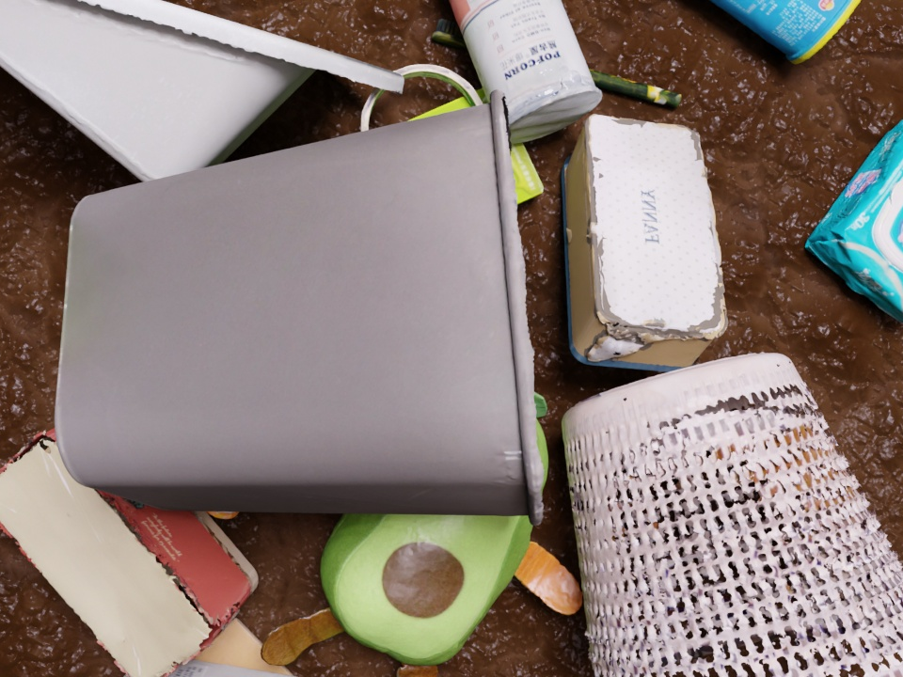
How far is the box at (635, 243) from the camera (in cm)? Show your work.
Edges: (638, 119), (649, 371)
Actual span ≈ 16.6 cm
Span in pixels = √((649 − 638)² + (371 − 119)²) = 252 px
Focal length ≈ 860 px
Depth = focal length × actual span / span in pixels = 860 × 16.6 / 252 = 56.7 cm
